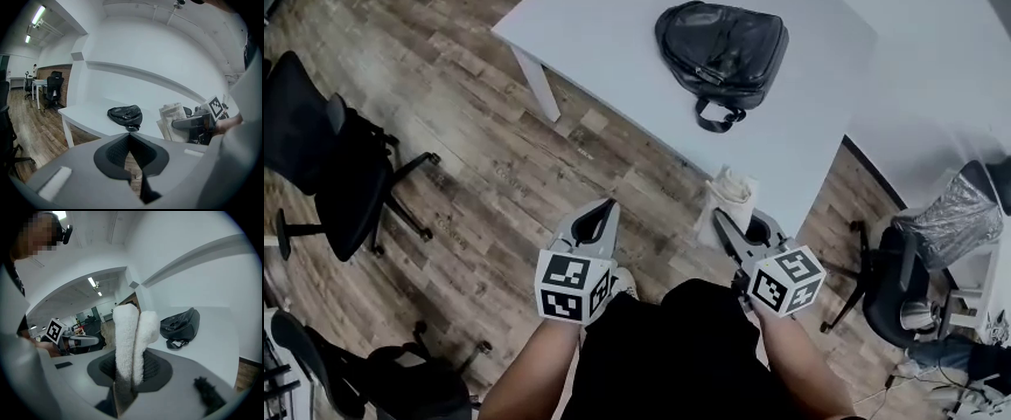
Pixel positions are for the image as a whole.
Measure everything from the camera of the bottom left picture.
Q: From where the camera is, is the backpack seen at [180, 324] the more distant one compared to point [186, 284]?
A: no
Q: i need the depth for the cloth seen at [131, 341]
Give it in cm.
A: 7.5 centimeters
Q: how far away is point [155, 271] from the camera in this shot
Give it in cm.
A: 100.8 centimeters
